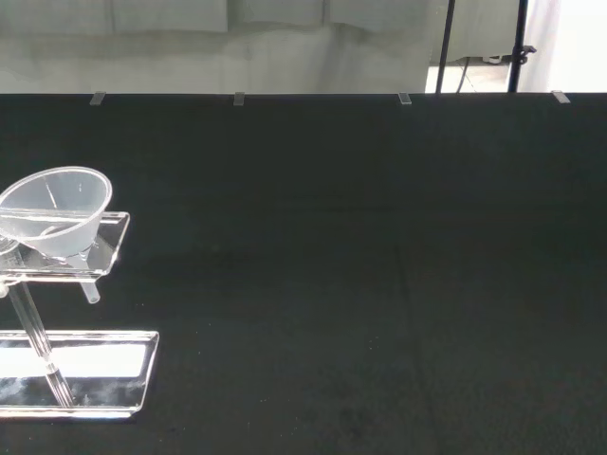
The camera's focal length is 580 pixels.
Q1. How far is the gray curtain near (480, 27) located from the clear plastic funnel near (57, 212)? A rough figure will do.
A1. approx. 75 inches

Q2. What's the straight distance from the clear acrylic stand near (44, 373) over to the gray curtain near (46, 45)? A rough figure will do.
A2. approx. 37 inches

